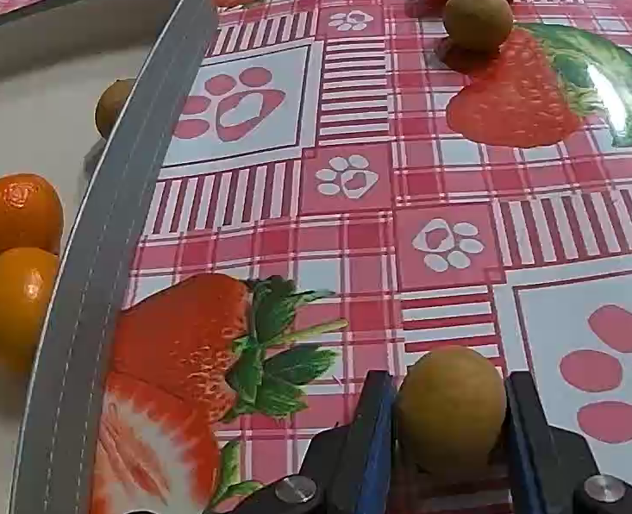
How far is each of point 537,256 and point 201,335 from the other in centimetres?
9.8

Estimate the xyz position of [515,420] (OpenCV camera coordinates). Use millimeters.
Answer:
(37, 32, 94)

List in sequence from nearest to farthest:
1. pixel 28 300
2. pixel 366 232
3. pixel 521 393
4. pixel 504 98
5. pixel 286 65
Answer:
pixel 521 393 < pixel 28 300 < pixel 366 232 < pixel 504 98 < pixel 286 65

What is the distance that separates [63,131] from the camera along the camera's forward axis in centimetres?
21.4

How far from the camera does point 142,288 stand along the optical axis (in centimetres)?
16.1

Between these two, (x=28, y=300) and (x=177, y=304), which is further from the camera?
(x=177, y=304)

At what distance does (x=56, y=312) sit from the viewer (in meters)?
0.120

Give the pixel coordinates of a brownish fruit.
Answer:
(115, 106)

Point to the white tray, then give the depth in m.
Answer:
(115, 203), 0.153 m

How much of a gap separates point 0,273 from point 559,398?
0.153m

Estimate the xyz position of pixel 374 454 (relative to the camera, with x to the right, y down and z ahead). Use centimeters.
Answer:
(0.9, 3.5, 9.0)

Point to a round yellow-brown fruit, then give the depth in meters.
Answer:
(452, 416), 0.099 meters

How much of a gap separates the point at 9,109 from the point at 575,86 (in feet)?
0.881

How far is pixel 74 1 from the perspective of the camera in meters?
0.233

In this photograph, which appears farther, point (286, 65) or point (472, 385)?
point (286, 65)

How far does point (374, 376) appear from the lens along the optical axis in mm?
116

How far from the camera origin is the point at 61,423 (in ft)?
0.386

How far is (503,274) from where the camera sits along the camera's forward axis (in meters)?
0.139

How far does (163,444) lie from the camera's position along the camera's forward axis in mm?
132

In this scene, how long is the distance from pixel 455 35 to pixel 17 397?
20.0 centimetres
